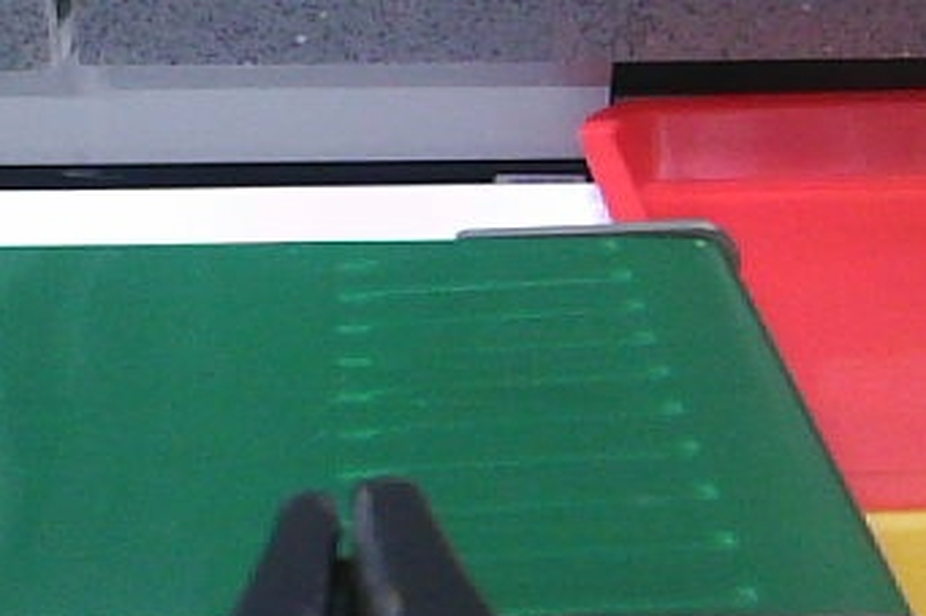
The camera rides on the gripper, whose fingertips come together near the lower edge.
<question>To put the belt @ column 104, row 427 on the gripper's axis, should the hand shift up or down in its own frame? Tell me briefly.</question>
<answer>It's down.</answer>
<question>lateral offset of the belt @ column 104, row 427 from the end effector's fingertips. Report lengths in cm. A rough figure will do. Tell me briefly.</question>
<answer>Approximately 6 cm left.</answer>
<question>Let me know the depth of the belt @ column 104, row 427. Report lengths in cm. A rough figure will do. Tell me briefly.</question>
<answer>I'd say 31 cm.</answer>
